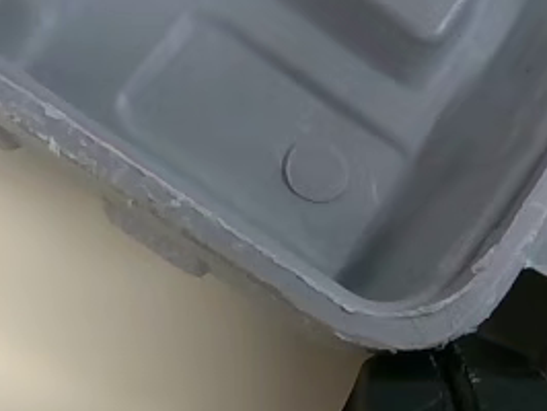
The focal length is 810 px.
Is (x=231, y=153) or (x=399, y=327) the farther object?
(x=231, y=153)

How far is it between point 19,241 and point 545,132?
0.203ft

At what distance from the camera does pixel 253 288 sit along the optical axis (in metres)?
0.082

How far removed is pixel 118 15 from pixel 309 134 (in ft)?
0.092

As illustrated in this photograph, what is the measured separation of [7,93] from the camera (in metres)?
0.082

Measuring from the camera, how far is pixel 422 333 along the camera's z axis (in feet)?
0.251

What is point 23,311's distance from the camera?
9.5 cm

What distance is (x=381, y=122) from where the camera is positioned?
0.105 metres

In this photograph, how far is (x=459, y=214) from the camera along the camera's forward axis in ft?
0.297

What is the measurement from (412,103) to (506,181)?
2.2 centimetres

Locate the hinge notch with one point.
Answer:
(535, 313)

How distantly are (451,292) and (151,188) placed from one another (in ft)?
0.103

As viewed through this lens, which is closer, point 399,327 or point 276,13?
point 399,327

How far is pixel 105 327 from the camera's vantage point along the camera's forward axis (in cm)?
9.5

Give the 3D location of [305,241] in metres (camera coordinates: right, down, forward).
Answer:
(0.004, 0.004, 0.097)

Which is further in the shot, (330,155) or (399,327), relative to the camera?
(330,155)

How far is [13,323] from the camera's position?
3.75 inches

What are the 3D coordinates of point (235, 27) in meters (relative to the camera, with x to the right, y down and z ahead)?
(-0.005, -0.023, 0.108)
